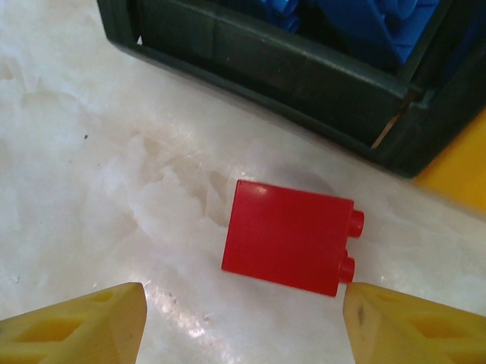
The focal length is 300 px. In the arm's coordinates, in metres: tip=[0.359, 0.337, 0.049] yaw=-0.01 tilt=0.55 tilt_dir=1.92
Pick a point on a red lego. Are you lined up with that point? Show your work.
Red lego: pixel (287, 238)
Going straight down, the gripper lands at: (262, 271)
Error right in the picture ≈ 0.013 m
Error up in the picture ≈ 0.018 m
Picture right, in the arm's axes = (cos(yaw), sin(yaw)) = (cos(-0.01), sin(-0.01)) = (1.000, -0.010)
Picture up, in the arm's axes = (-sin(yaw), cos(yaw)) = (0.010, 1.000)
Move = error right · picture right + error up · picture up = 0.013 · (1.000, -0.010) + 0.018 · (0.010, 1.000) = (0.013, 0.018) m
Goal = tip + move = (0.359, 0.337) + (0.013, 0.018) = (0.372, 0.355) m
Distance to move = √(0.013² + 0.018²) = 0.022 m
Lined up (within 0.02 m)? 0.022 ≥ 0.02, so no
